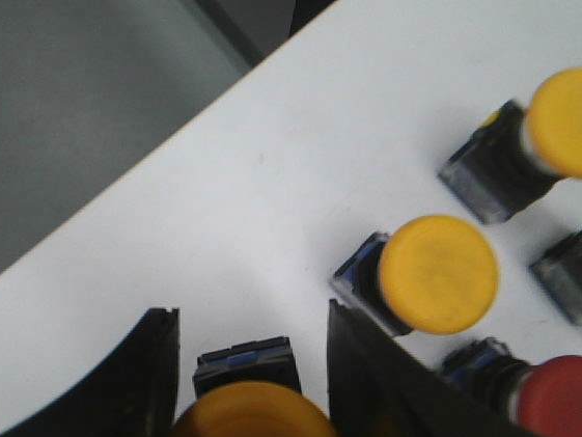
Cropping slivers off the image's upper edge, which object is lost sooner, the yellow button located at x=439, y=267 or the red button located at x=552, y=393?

The yellow button

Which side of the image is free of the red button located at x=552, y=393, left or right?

Left

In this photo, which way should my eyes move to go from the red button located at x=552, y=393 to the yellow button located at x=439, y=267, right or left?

Left

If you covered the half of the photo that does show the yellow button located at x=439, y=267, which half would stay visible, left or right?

Left

